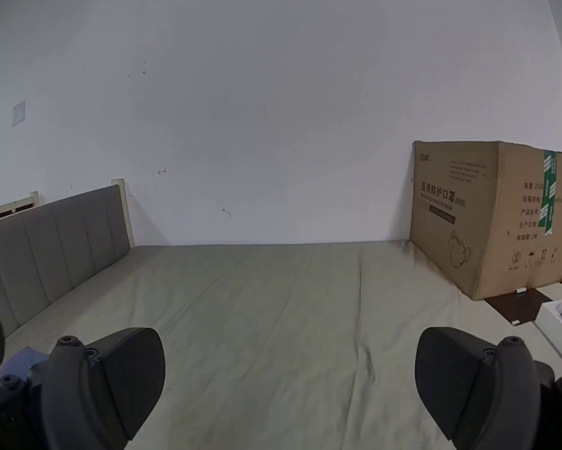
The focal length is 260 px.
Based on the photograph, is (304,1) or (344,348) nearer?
(344,348)

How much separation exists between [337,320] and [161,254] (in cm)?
90.8

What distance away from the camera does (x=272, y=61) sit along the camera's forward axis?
101.7cm

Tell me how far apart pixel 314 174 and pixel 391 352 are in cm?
84.5

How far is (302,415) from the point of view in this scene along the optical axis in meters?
0.380

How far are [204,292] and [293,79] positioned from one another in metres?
0.963

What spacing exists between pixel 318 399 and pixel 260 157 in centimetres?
99.4

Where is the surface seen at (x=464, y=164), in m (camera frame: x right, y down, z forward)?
(0.614, -0.198, 0.698)

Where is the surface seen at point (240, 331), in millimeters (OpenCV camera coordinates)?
(-108, 278, 628)

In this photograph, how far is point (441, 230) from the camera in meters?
0.878

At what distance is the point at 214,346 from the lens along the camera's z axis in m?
0.569

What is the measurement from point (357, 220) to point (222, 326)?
2.702ft

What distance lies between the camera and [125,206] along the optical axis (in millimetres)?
1239

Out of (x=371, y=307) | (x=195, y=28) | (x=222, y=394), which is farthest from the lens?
(x=195, y=28)

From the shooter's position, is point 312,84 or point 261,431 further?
point 312,84

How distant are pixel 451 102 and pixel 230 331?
4.516 ft

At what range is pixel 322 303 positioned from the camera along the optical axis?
732mm

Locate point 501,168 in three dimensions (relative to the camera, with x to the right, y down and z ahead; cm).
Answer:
(60.8, -15.0, 52.0)

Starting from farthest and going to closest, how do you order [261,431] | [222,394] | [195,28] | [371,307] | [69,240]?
1. [195,28]
2. [69,240]
3. [371,307]
4. [222,394]
5. [261,431]

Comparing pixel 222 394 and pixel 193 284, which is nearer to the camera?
pixel 222 394

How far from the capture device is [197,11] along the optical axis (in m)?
0.953

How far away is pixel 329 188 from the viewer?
1170 mm

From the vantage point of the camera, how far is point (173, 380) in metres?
0.453
